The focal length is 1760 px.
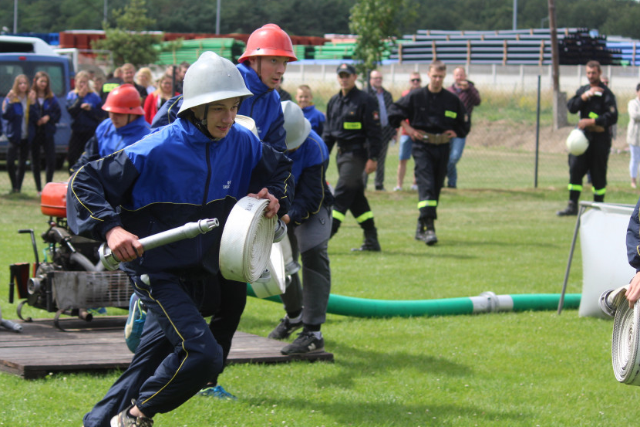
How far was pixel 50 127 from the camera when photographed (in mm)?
30790

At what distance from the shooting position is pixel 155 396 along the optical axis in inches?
314

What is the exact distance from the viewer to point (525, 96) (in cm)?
7519

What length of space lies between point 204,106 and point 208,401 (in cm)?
290

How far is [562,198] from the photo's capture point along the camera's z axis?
3474cm

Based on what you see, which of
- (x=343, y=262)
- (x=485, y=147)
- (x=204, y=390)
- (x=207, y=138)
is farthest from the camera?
(x=485, y=147)

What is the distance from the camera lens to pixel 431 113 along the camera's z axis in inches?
923

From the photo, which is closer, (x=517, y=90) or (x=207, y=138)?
(x=207, y=138)

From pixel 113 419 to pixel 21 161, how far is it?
22710 mm

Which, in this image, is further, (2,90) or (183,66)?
(2,90)

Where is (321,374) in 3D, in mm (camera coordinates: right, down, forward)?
(8, 1084, 11917)

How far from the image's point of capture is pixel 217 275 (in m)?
8.93

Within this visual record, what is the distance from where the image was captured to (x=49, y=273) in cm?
1332

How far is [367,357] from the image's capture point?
1286 cm

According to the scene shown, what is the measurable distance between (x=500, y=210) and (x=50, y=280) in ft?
61.3

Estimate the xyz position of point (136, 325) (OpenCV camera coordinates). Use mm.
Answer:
(-1088, 662, 10424)

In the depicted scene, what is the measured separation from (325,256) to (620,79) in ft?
212

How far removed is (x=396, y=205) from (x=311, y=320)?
62.1 feet

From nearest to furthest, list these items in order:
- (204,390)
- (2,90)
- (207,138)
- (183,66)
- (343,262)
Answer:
(207,138), (204,390), (343,262), (183,66), (2,90)

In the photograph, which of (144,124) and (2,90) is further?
(2,90)

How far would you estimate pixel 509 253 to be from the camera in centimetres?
2242

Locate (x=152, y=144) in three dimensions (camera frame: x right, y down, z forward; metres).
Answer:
(-0.76, -0.31, 7.97)

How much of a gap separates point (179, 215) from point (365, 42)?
112 feet
